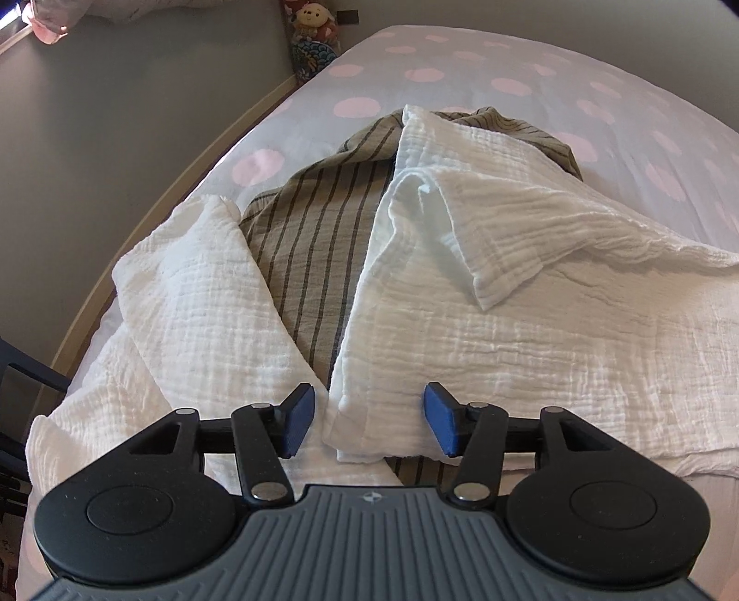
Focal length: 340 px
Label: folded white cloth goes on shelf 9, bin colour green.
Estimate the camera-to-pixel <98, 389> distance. 15.4 cm
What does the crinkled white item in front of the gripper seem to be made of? It seems to be made of a soft, lightweight woven fabric.
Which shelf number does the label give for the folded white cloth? The label says it goes on shelf 9.
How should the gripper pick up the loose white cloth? Pinch a raised fold and lift gently.
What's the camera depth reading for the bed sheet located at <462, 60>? 53.2 cm
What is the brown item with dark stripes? It is a piece of striped cloth, partly covered by white fabric.
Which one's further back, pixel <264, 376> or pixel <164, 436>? Pixel <264, 376>
